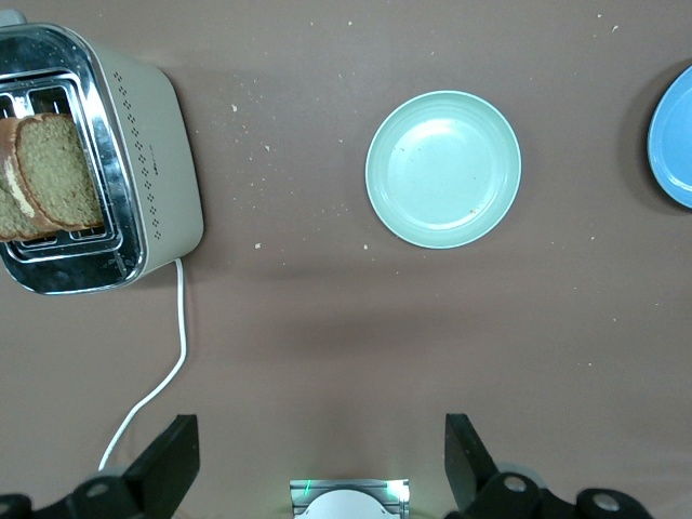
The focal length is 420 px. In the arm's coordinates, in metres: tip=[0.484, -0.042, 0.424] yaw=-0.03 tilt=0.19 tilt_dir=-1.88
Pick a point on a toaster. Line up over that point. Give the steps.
Toaster: at (121, 103)
Spot straight below the gripper: (358, 224)
Offset right in the image ~ -0.223 m
Offset up in the image ~ 0.150 m
Image right, in the arm's axes = (cos(yaw), sin(yaw)) = (cos(-0.03), sin(-0.03)) = (1.000, -0.030)
Image up, in the arm's axes = (-sin(yaw), cos(yaw)) = (0.030, 1.000)
Move = offset right * image right + offset up * image up = -0.223 * (1.000, -0.030) + 0.150 * (0.030, 1.000) = (-0.218, 0.157) m
Target = tip + move = (0.484, -0.042) + (-0.218, 0.157) = (0.266, 0.115) m
Distance to move = sqrt((-0.218)**2 + 0.157**2) = 0.269 m
Lined up before moving (within 0.02 m)? 0.269 >= 0.02, so no
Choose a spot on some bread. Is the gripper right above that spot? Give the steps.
Bread: at (47, 175)
Spot straight below the gripper: (358, 224)
Offset right in the image ~ -0.271 m
Offset up in the image ~ 0.086 m
Image right, in the arm's axes = (cos(yaw), sin(yaw)) = (cos(-0.03), sin(-0.03)) = (1.000, -0.030)
Image up, in the arm's axes = (-sin(yaw), cos(yaw)) = (0.030, 1.000)
Move = offset right * image right + offset up * image up = -0.271 * (1.000, -0.030) + 0.086 * (0.030, 1.000) = (-0.268, 0.094) m
Target = tip + move = (0.484, -0.042) + (-0.268, 0.094) = (0.216, 0.052) m
Distance to move = sqrt((-0.268)**2 + 0.094**2) = 0.284 m
Lined up (within 0.02 m)? 0.284 >= 0.02, so no
